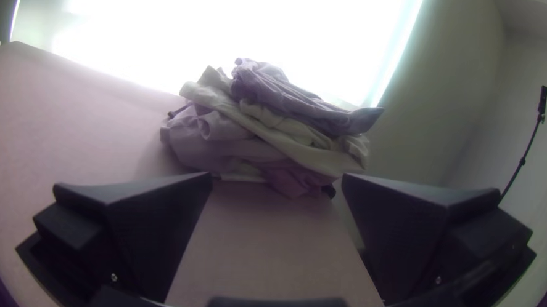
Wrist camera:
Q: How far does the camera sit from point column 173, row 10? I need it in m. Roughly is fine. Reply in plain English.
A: The range from the camera to point column 173, row 10 is 0.48m.
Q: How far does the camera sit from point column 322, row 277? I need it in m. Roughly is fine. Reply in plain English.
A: From the lens, point column 322, row 277 is about 0.22m away.
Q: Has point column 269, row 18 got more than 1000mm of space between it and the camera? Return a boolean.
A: false
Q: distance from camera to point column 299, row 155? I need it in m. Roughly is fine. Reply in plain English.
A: The camera sees point column 299, row 155 at a depth of 0.31m.
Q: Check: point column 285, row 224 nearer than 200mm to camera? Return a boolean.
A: false
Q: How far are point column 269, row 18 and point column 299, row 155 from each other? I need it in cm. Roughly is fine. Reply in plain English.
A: Measured point to point, point column 269, row 18 and point column 299, row 155 are 47cm apart.
